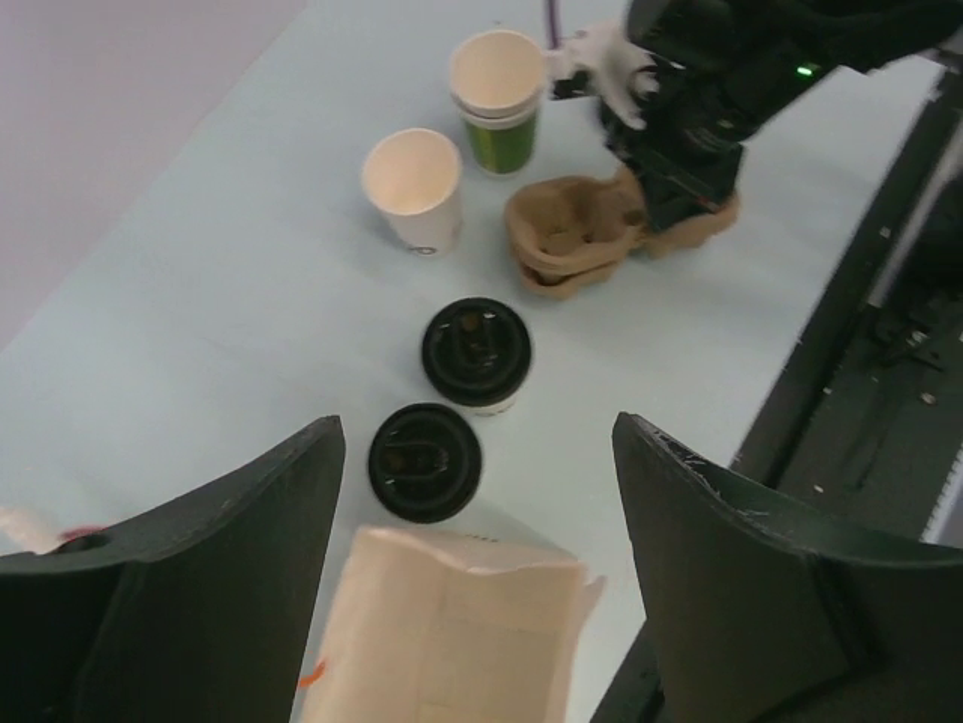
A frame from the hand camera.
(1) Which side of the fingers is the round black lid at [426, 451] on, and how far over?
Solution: 1.7 in left
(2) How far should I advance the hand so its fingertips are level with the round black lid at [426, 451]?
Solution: 6.0 in
